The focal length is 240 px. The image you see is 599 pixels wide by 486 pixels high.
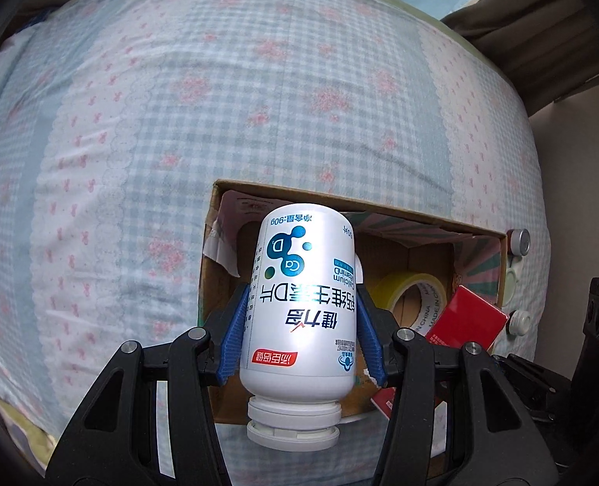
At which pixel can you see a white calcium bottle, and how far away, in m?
[302,301], 0.083 m

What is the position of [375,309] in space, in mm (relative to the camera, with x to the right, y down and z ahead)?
(31, 28, 93)

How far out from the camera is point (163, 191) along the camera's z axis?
0.701ft

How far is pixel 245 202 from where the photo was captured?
0.539 feet

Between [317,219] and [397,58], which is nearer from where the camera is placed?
[317,219]

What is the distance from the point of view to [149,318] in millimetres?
209

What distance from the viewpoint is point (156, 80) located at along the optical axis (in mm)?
205

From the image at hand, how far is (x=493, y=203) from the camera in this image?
325mm

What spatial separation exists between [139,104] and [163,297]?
227 millimetres

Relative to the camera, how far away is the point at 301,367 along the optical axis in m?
0.073

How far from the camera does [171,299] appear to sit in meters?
0.216

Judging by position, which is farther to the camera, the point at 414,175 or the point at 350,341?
the point at 414,175

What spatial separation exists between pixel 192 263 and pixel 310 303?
7.03 inches

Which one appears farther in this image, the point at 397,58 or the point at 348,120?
the point at 397,58

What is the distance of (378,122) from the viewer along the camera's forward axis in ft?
0.876

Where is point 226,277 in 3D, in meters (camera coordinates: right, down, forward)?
(-0.062, 0.030, 0.196)

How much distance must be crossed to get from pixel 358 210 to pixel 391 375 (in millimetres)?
121

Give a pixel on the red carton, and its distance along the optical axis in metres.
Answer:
(467, 324), 0.113 metres

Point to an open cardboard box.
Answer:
(341,196)

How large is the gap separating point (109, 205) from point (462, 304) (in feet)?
1.072
